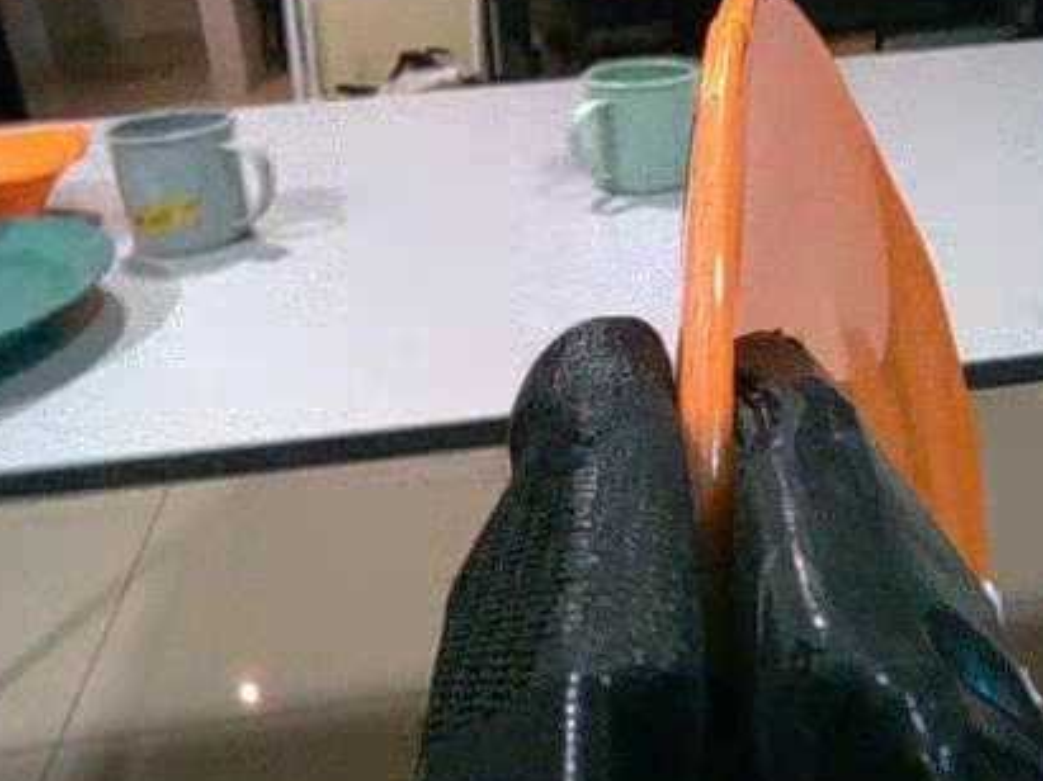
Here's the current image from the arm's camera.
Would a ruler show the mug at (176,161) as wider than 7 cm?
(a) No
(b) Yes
(b) Yes
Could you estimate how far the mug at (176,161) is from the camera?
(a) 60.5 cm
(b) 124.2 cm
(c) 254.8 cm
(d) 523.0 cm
(a) 60.5 cm
